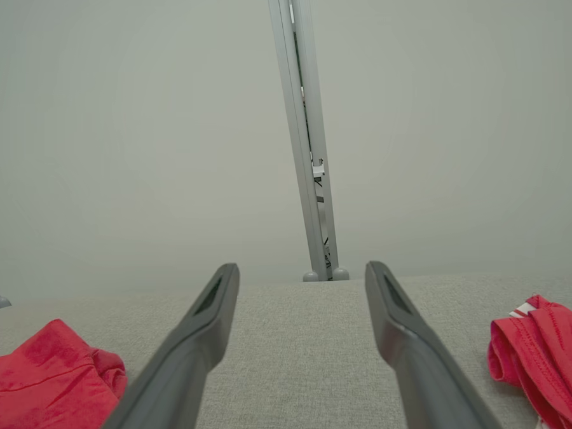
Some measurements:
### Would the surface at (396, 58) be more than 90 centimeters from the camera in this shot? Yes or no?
No

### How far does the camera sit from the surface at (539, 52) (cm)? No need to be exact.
53

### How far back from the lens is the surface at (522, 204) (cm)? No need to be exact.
61

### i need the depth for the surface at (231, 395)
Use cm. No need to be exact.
25

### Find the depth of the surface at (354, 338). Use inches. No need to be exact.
12

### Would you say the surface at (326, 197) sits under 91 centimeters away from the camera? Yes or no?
Yes

